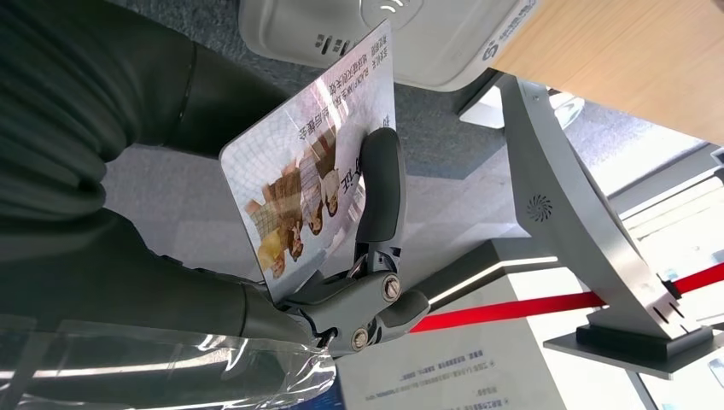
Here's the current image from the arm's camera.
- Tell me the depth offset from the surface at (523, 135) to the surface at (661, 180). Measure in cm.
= 164
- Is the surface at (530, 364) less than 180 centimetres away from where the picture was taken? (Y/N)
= N.
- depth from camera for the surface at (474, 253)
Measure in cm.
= 333
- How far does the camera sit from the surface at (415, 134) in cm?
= 159
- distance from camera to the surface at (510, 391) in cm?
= 300
